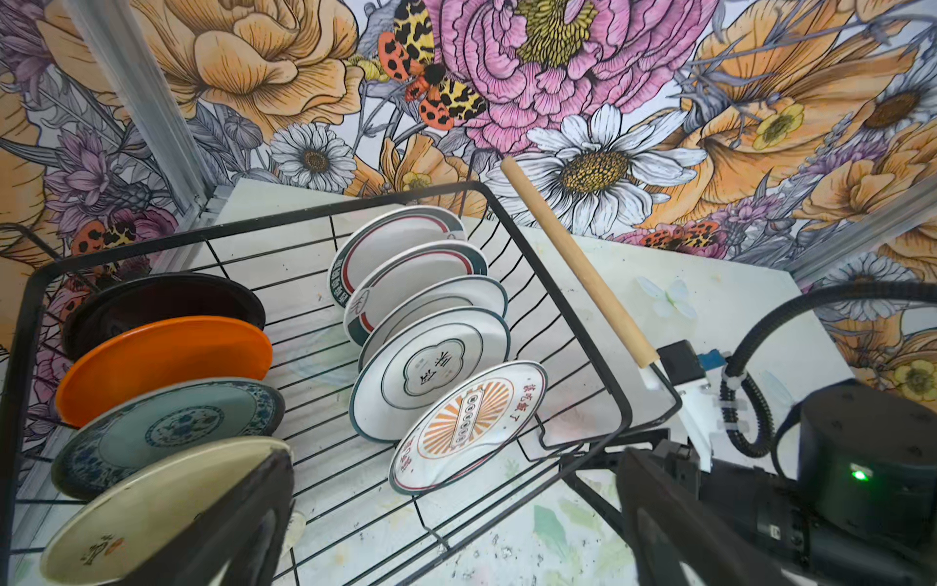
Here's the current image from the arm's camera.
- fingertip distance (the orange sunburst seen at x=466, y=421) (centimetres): 23.0
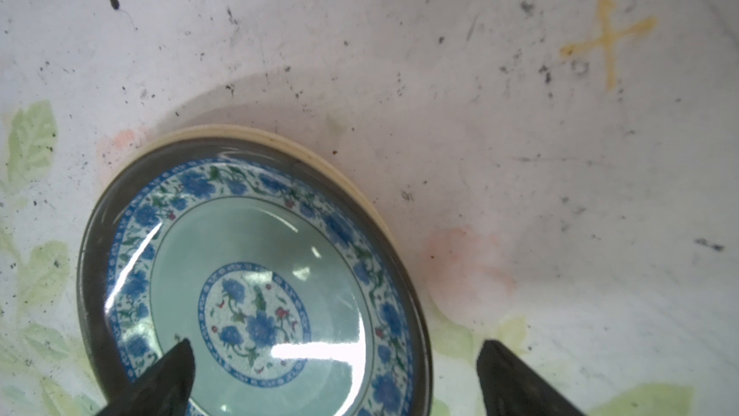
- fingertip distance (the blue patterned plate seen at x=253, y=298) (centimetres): 4.5
